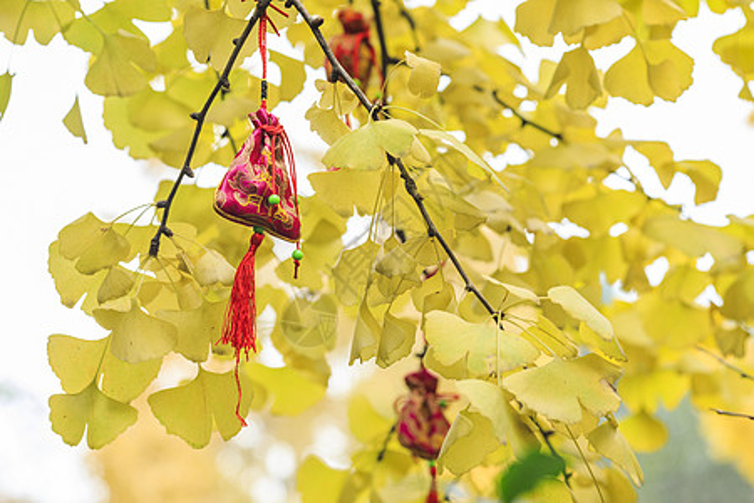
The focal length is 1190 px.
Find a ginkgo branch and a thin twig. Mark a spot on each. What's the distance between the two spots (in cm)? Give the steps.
Ginkgo branch: pixel (521, 116), depth: about 119.5 cm
Thin twig: pixel (439, 237), depth: about 82.3 cm
Gap across the image: about 16.2 cm
Depth gap = 119.5 - 82.3 = 37.2 cm
Straight-line distance = sqrt(gap across the image^2 + depth gap^2) = sqrt(16.2^2 + 37.2^2) = 40.6 cm
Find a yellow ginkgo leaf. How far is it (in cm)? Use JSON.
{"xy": [475, 344], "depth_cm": 77.3}
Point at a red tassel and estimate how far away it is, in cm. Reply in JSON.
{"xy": [242, 312], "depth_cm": 86.9}
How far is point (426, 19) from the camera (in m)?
1.279
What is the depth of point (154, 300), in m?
0.983
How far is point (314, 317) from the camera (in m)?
1.111
